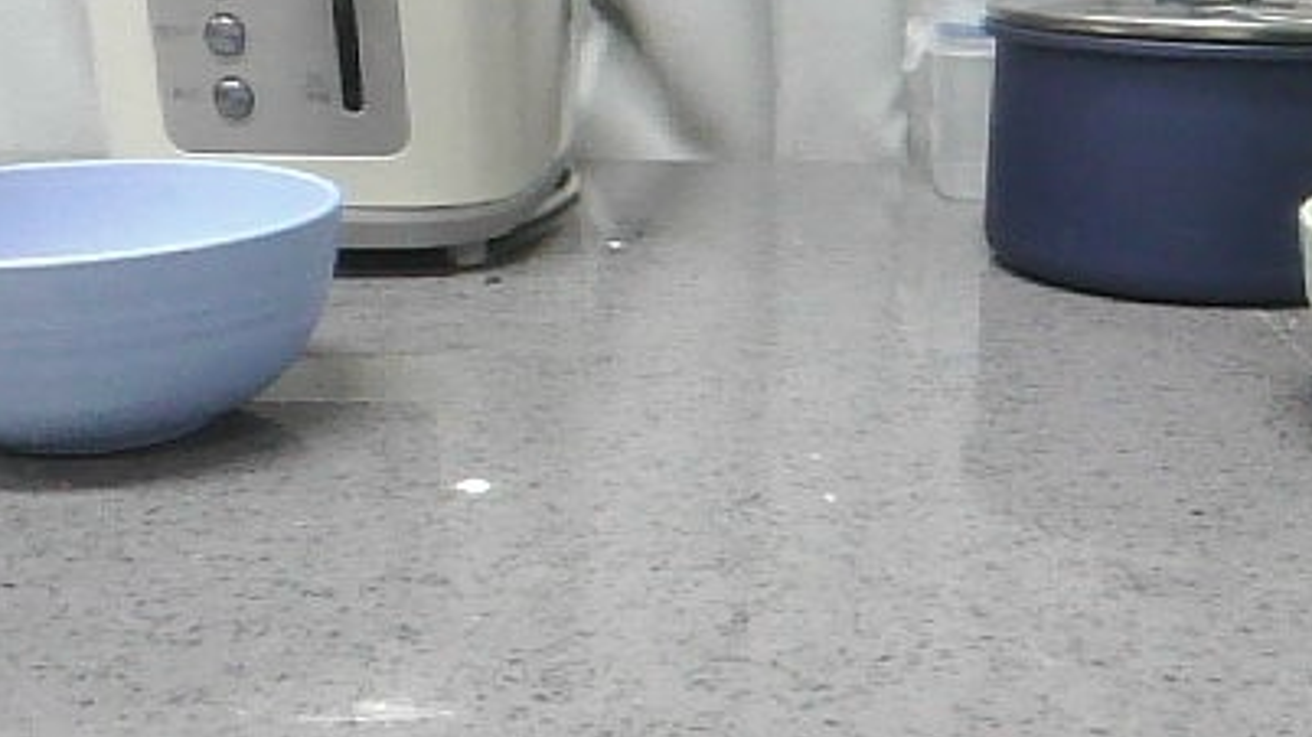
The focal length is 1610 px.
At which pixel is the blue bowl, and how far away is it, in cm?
(14, 304), 35.6 cm
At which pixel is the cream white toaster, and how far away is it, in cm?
(383, 14), 54.4 cm
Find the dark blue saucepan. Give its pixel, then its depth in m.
(1173, 135), 0.525 m
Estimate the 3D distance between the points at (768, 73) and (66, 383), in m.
0.552
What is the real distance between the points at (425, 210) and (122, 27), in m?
0.117
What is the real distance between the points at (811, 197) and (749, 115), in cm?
6.8
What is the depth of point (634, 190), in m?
0.908
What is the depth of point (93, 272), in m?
0.359
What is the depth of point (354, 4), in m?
0.552
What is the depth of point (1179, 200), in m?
0.532
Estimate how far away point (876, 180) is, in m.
0.832
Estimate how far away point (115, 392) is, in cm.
37.8
